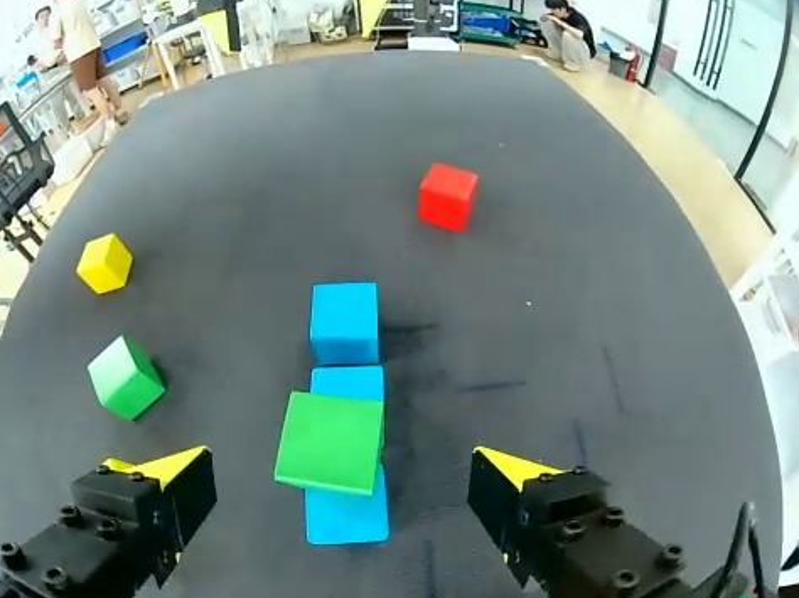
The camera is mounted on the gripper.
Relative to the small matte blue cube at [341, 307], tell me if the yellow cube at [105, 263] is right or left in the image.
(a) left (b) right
a
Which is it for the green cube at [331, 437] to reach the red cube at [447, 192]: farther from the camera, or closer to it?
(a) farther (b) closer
a
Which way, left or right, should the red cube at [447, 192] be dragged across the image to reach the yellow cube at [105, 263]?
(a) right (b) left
b
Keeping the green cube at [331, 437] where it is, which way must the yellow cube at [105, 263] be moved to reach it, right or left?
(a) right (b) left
a
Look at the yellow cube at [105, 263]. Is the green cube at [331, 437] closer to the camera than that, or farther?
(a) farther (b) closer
b
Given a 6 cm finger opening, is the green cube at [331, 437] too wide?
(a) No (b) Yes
a
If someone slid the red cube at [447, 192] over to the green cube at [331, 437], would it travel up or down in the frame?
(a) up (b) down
b
